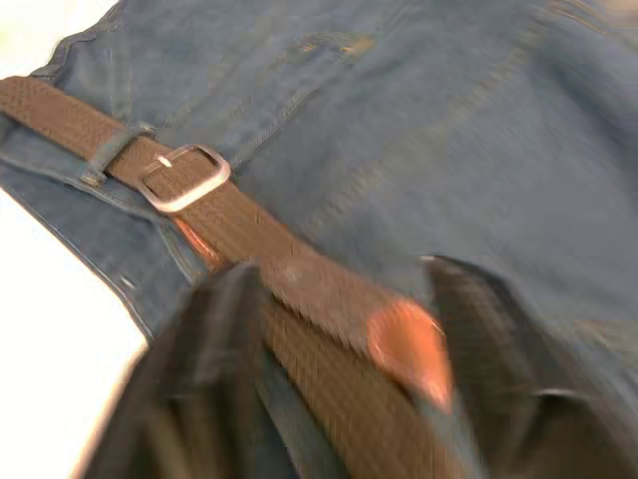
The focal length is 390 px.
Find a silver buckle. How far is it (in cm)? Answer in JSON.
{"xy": [173, 205], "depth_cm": 15.4}
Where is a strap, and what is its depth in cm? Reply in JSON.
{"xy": [355, 406], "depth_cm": 10.8}
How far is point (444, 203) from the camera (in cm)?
17.3
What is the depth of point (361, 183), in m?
0.177
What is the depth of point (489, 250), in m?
0.146
